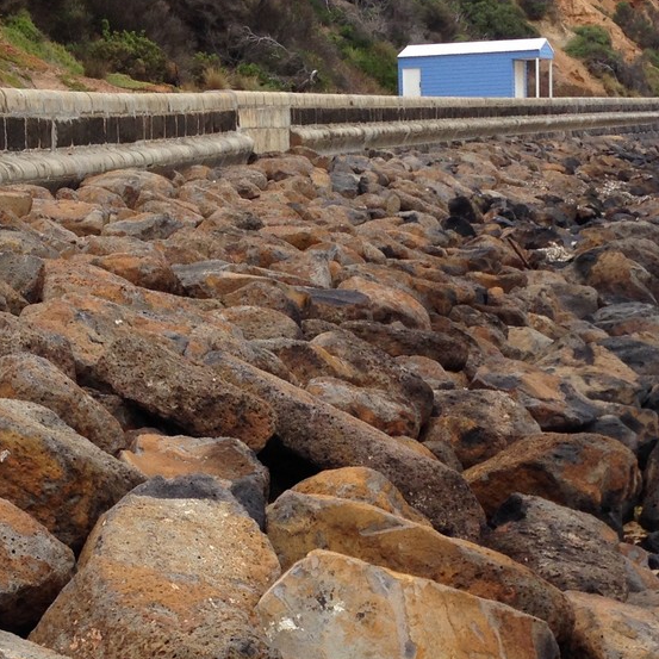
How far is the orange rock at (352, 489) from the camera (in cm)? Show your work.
Endpoints: (290, 489), (430, 525)
True span ≈ 37.6 cm
Span in pixels = √((430 − 290)² + (525 − 489)²) = 145 px
Focal length ≈ 1410 px
Depth = focal length × true span ÷ span in pixels = 1410 × 37.6 ÷ 145 = 365.6 cm
